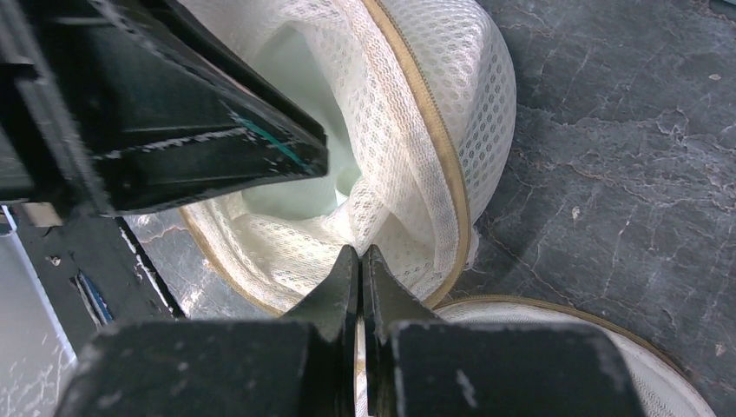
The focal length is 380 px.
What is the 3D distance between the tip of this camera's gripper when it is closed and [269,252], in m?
0.043

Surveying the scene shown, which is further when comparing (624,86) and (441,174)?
(624,86)

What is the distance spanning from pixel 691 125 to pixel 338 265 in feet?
0.514

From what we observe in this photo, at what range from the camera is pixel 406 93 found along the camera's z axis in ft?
0.375

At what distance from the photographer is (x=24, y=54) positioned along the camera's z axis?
9.8cm

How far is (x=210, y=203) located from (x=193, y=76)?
0.221 feet

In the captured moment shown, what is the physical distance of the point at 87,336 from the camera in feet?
1.040

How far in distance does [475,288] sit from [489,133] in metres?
0.084

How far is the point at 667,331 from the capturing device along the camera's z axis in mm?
154

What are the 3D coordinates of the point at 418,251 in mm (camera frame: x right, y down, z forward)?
(20, 15, 139)

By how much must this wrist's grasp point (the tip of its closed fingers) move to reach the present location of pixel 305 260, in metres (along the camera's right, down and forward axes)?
(-0.024, 0.005, 0.009)

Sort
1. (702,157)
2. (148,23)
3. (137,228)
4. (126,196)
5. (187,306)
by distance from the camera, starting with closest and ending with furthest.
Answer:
1. (148,23)
2. (126,196)
3. (702,157)
4. (187,306)
5. (137,228)

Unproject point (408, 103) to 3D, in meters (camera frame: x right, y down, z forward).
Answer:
(0.013, -0.032, 0.115)

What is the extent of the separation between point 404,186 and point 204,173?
0.247ft

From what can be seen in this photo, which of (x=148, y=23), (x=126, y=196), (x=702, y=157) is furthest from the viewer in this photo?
(x=702, y=157)

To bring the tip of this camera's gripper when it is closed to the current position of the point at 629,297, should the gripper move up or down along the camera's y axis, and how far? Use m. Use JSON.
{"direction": "down", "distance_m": 0.021}

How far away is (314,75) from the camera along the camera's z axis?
165mm

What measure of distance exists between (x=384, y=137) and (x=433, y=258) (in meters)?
0.048

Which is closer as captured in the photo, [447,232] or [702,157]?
[447,232]

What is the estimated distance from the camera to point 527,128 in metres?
0.181

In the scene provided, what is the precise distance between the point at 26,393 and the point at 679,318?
50.8 cm

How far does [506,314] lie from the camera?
172 millimetres

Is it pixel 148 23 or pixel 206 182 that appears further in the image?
pixel 206 182

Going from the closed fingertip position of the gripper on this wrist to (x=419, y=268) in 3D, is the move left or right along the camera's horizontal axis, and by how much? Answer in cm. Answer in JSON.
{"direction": "right", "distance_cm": 2.2}

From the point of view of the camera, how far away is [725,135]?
14.9cm

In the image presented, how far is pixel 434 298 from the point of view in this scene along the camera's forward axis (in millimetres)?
146

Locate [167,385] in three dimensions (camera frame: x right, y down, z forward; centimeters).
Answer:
(-1.6, 1.5, 3.1)
